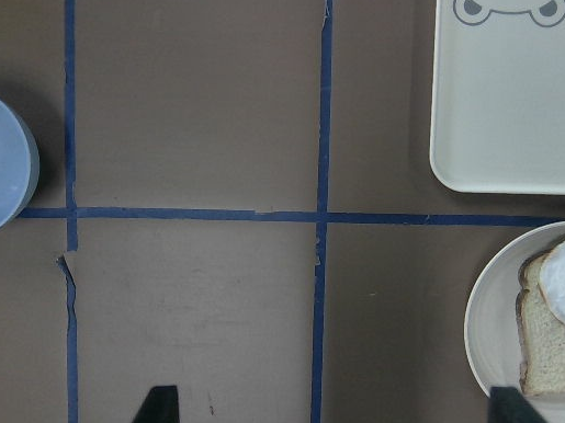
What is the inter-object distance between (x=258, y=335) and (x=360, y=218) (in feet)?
0.49

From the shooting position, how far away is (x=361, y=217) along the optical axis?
483mm

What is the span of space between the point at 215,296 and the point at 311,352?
107 millimetres

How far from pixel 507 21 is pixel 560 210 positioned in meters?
0.18

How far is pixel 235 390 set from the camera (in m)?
0.50

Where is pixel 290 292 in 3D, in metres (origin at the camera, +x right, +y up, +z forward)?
(0.007, -0.078, 0.490)

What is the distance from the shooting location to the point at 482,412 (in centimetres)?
49.2

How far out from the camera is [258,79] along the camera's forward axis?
478 millimetres

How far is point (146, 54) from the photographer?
0.48 metres

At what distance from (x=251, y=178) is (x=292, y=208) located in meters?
0.05

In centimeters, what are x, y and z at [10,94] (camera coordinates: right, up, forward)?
(-25.7, 11.1, 48.6)

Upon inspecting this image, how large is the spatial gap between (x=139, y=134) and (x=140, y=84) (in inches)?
1.81

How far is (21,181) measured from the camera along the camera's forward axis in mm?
485

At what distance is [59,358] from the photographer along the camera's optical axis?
0.50 metres

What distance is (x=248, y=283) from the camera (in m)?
0.49

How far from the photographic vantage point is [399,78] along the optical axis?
1.556 ft

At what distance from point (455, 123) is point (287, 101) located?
6.21 inches

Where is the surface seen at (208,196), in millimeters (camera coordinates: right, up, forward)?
(-70, 14, 487)
